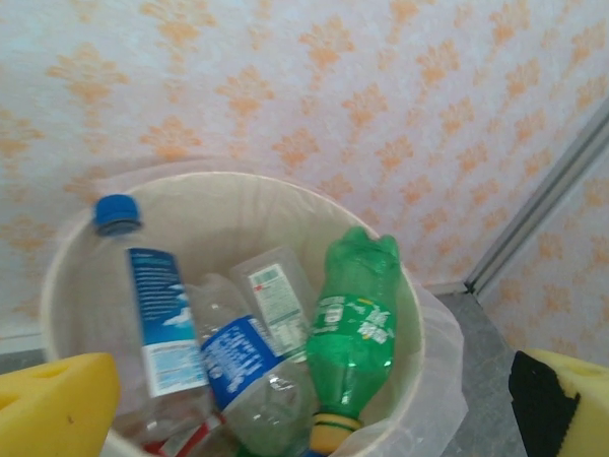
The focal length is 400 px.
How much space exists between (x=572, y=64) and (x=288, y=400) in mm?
561

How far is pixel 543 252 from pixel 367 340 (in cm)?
61.2

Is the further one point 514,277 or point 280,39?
point 514,277

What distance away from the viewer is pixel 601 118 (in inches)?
23.77

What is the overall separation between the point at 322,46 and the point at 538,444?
38.7 cm

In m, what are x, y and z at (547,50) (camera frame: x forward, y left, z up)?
(0.493, -0.305, 0.224)

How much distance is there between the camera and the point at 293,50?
38.9 cm

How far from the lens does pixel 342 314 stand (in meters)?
0.27

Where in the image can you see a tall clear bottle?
[148, 305]

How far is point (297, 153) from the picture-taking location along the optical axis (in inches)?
18.83

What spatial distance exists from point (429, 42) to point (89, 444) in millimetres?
464

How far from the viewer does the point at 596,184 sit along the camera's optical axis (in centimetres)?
63.8

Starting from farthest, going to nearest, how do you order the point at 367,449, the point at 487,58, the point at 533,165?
the point at 533,165 > the point at 487,58 > the point at 367,449

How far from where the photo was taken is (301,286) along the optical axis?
323 millimetres

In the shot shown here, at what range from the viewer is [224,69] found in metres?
0.38

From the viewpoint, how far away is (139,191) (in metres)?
0.32

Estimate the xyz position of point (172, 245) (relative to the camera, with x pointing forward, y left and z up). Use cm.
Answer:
(38.8, 12.9, -1.6)

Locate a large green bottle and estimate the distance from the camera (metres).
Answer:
[351, 330], 0.263 metres

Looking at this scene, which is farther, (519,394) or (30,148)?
(30,148)
